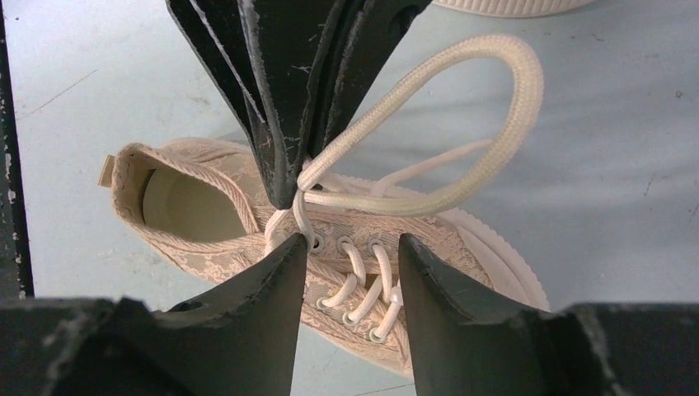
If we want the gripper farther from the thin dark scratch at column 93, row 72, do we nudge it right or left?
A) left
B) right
B)
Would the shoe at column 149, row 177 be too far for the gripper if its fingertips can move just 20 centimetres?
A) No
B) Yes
A)
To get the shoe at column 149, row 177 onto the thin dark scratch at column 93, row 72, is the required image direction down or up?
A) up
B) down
A)
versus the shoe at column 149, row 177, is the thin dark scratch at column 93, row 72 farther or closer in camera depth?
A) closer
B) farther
B)
